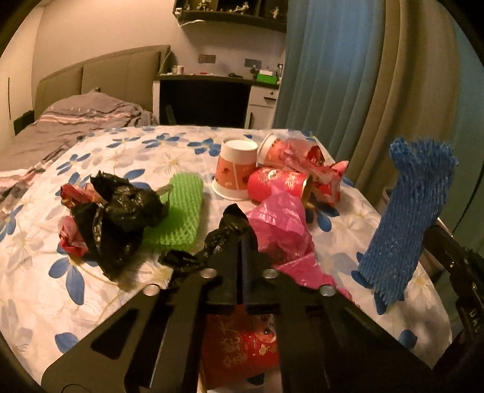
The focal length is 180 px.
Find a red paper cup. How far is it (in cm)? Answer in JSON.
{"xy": [237, 158], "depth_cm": 25.3}
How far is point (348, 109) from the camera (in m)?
0.535
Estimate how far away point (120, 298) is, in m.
0.131
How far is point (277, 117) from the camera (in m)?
1.239
